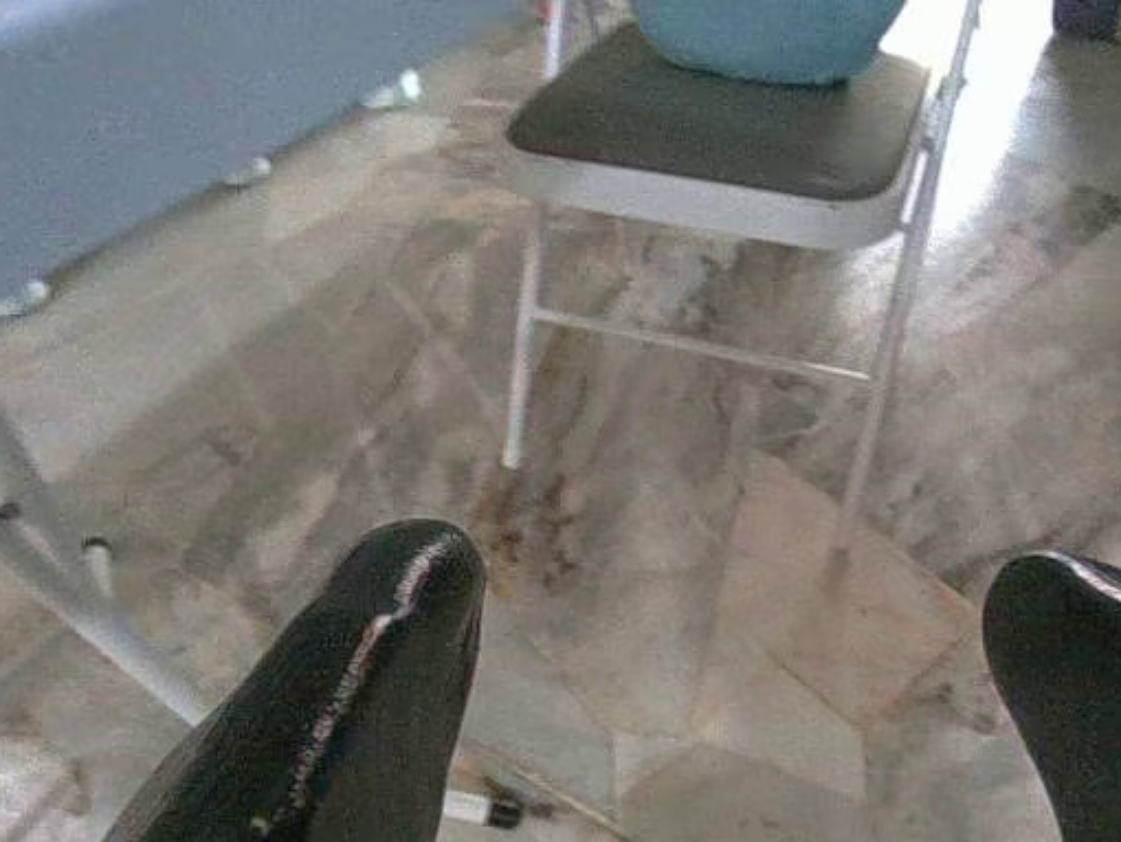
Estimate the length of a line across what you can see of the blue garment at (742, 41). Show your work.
True size ≈ 21.8 cm
Edge pixels: (649, 41), (878, 41)
Apparent size = 878 − 649 = 229 px
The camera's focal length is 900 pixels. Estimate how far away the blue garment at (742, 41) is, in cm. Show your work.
Distance = focal length × true size ÷ apparent size = 900 × 21.8 ÷ 229 = 85.7 cm
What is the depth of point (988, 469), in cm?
103.7
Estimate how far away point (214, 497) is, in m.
1.021
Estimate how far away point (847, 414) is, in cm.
109.3
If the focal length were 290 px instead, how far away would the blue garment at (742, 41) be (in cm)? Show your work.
Distance = focal length × true size ÷ apparent size = 290 × 21.8 ÷ 229 = 27.6 cm
